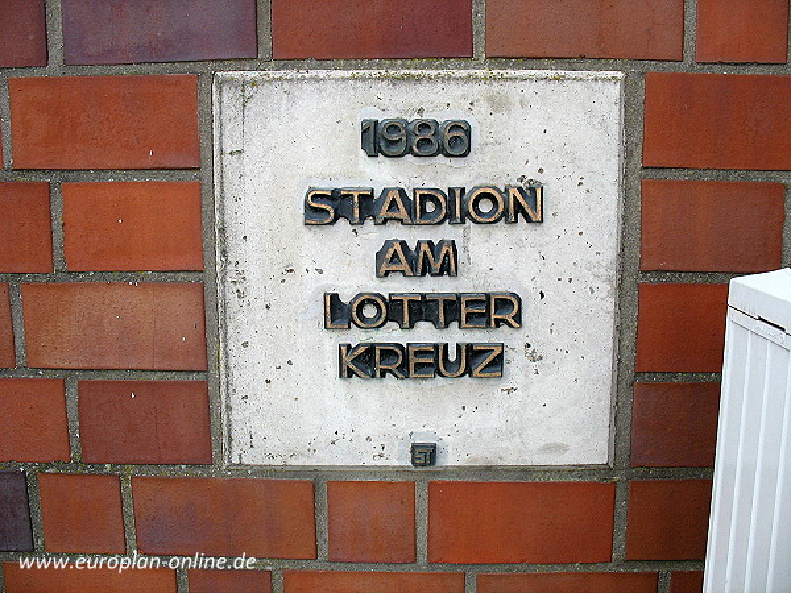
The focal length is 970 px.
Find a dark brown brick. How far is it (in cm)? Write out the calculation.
Position in the image: (104, 121)
Edge pixels: (11, 121), (197, 123)
Span in the image = √((197 − 11)² + (123 − 121)²) = 186 px
Real span ≈ 23.6 cm
Depth = focal length × real span / span in the image = 970 × 23.6 / 186 = 123.1 cm
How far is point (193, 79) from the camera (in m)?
1.216
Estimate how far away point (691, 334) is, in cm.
123.5
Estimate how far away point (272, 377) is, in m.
1.249
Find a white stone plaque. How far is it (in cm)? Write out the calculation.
Position in the image: (344, 265)
Edge pixels: (218, 281), (617, 249)
Span in the image = √((617 − 218)² + (281 − 249)²) = 400 px
Real span ≈ 50.9 cm
Depth = focal length × real span / span in the image = 970 × 50.9 / 400 = 123.4 cm
